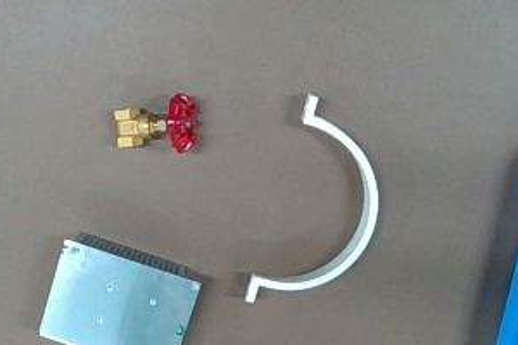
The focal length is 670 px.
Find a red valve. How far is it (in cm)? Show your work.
Location: (183, 123)
Opposite edges: (183, 94), (183, 152)
Span in pixels = 152 − 94 = 58 px
True span ≈ 5.1 cm
Distance from the camera = focal length × true span ÷ span in pixels = 670 × 5.1 ÷ 58 = 58.9 cm
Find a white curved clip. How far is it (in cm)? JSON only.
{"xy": [322, 275], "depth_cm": 61.6}
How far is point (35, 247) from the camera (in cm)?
65.0
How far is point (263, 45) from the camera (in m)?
0.602
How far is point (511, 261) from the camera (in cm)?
62.2
